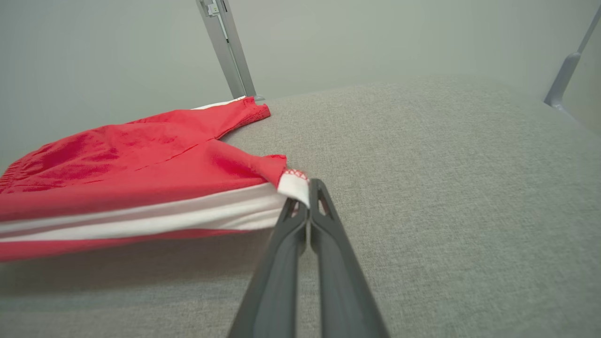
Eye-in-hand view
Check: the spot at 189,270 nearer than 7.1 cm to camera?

no

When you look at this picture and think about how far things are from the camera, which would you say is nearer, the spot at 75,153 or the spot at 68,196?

the spot at 68,196

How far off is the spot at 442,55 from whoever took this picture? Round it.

63 cm

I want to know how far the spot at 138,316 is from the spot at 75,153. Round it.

24 cm

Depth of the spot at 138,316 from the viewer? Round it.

15 cm

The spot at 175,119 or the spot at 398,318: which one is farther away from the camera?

the spot at 175,119

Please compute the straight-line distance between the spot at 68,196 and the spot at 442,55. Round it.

80 cm

